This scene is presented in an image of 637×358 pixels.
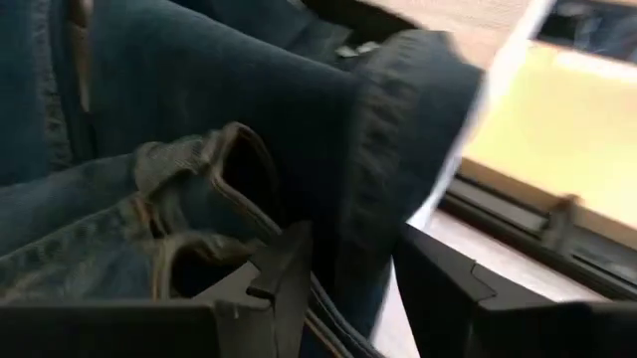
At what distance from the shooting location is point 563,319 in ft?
0.130

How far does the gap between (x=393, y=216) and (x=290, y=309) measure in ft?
0.154

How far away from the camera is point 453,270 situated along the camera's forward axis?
70 millimetres

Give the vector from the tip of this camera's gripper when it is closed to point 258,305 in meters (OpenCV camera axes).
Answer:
(-0.021, 0.002, -0.056)

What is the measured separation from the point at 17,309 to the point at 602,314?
63 millimetres

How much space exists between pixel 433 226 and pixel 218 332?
342 mm

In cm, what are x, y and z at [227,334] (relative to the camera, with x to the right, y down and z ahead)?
(-1.0, 1.7, 3.6)

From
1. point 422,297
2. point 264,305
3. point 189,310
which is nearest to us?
point 189,310

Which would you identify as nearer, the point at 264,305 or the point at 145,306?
the point at 145,306

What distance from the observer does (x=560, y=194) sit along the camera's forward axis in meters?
0.368

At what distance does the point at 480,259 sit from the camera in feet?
1.055

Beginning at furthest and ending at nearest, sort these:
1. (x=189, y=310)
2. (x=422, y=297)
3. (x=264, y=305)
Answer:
1. (x=422, y=297)
2. (x=264, y=305)
3. (x=189, y=310)

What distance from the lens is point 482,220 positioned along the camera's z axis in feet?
1.121

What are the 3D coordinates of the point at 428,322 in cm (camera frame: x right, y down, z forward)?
(2.6, 3.4, 7.8)

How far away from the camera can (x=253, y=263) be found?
0.239 ft

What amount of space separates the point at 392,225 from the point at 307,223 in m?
0.027

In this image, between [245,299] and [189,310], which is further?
[245,299]

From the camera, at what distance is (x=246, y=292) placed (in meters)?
0.060

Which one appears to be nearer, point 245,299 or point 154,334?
point 154,334

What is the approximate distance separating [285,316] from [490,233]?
0.333 m

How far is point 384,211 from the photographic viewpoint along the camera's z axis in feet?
0.335

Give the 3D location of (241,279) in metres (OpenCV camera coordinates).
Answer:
(-0.016, 0.020, 0.065)

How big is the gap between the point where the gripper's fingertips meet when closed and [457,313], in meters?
0.049

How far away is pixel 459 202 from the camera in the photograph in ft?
1.159

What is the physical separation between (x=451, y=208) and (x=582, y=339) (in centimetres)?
33.8
